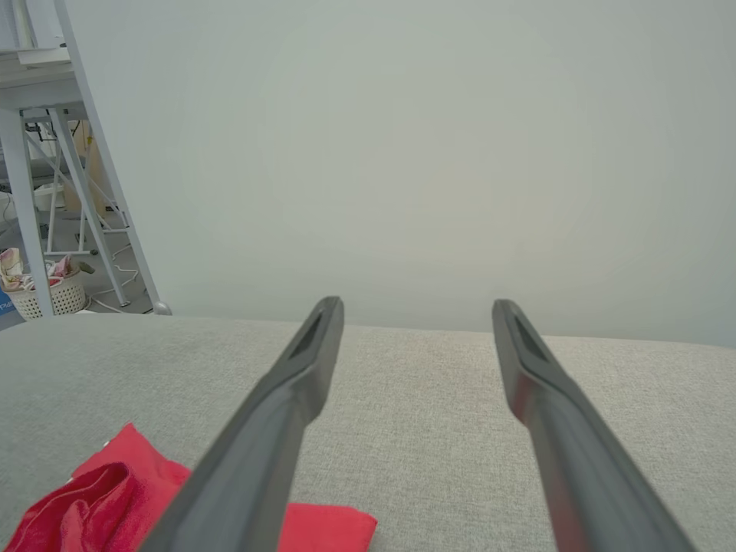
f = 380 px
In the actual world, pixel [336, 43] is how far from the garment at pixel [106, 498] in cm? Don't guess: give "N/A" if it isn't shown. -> approx. 58.4 centimeters
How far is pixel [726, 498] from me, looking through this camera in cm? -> approx. 22.5 centimeters
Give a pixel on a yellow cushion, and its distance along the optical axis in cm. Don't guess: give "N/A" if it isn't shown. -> N/A
